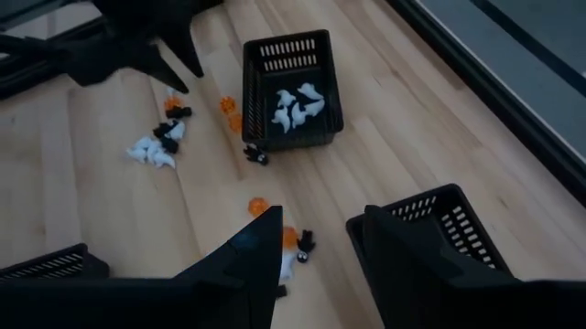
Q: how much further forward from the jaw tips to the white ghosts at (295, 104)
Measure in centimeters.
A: roughly 30.1 centimeters
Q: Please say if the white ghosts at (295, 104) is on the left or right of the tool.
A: left
